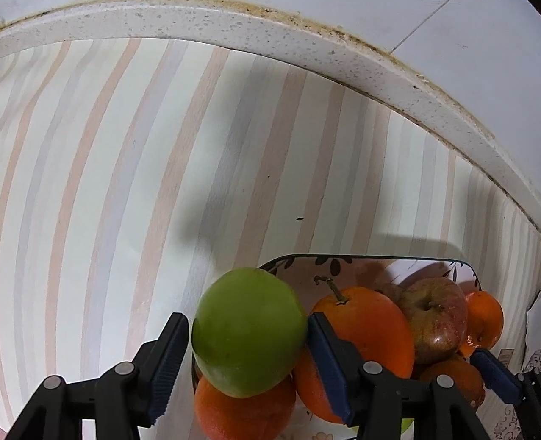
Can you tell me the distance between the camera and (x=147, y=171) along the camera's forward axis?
0.164 meters

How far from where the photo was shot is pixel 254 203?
0.177 m

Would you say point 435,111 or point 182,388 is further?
point 435,111

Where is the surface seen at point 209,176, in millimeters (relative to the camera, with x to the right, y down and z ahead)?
(-41, -30, 172)

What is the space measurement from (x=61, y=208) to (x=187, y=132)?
0.367 ft

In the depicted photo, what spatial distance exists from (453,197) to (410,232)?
76mm

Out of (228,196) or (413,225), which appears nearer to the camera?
(228,196)

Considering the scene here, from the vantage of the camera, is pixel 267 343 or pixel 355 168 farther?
pixel 355 168

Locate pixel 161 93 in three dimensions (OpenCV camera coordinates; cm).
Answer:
(-7.9, -9.9, 16.8)

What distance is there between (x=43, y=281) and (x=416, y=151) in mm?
338

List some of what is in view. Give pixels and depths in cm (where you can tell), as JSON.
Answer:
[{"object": "speckled raised ledge", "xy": [244, 17]}, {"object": "small orange", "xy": [244, 415], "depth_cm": 10.5}, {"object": "striped mat", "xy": [95, 216], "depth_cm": 15.5}]

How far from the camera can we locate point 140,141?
164 mm

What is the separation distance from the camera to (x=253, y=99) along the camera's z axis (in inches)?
7.14

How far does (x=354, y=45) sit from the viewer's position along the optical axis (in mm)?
154

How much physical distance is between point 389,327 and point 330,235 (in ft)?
0.280

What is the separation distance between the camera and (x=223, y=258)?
0.561 feet

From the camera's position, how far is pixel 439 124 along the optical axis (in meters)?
0.199

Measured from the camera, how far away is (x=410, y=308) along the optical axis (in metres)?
0.155
